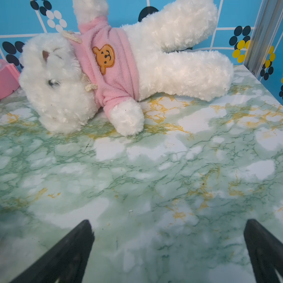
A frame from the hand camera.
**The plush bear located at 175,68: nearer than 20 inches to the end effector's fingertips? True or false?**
True.

